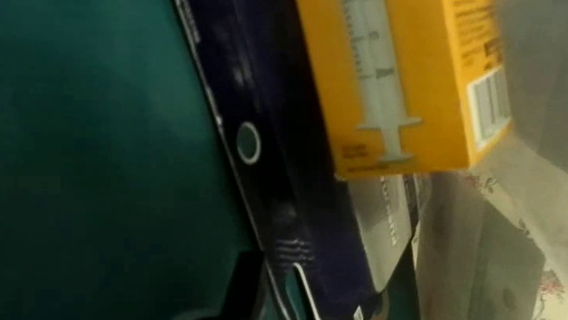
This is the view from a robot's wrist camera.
[request] How far is the point at (245,229) beyond the point at (16,62) as seen from the camera? A rough figure will do.
[reply] 58 mm.
[request] how far away is the packet @ (293,163) from the camera in this shot
A rough figure will do.
[reply] Depth: 183 mm.
[request] distance camera the point at (128,140)
A rough figure will do.
[reply] 137 mm.
[request] Depth of the point at (11,135) from the viewer? A rough figure will do.
[reply] Maybe 111 mm.
[request] What's the distance to the point at (359,301) from the camera position? A rough figure will do.
[reply] It's roughly 222 mm from the lens.
